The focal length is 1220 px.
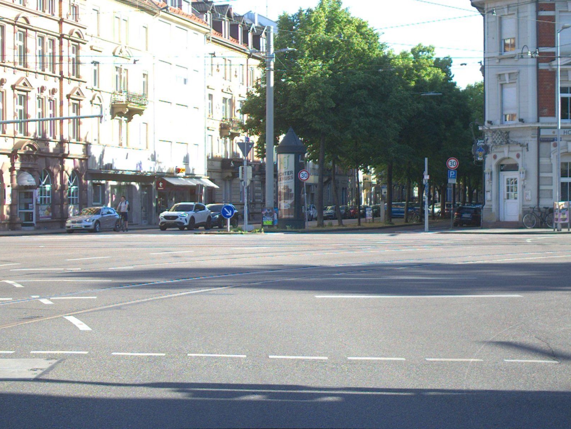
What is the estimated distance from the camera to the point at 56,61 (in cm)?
7156

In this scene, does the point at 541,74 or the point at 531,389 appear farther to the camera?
the point at 541,74

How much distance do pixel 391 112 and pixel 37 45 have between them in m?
20.5

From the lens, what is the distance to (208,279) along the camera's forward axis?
1980 centimetres

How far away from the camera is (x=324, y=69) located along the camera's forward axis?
6601cm

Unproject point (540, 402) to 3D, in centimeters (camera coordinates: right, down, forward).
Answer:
(186, 135, 894)

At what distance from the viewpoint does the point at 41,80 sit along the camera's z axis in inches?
2734

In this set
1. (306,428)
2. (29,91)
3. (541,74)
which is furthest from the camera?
(29,91)

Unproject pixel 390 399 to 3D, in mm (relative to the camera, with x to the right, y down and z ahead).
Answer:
(762, 1331, 8893)

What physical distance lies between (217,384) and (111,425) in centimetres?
160

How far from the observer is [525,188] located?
6199 cm

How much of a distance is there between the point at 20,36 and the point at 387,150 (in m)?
25.3

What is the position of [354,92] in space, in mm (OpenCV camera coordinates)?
(3881, -6772, 68465)

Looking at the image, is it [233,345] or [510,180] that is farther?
[510,180]

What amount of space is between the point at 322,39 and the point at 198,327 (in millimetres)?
55896

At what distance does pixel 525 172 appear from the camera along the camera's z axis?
58.8m

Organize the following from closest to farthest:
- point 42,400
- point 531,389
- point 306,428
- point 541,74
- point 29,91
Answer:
point 306,428 → point 42,400 → point 531,389 → point 541,74 → point 29,91

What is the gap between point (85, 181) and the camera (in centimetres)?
7514

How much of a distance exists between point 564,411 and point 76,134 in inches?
2627

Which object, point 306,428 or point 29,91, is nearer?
point 306,428

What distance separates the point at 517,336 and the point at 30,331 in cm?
508

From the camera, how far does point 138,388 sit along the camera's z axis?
9.10m

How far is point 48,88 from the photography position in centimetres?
7064
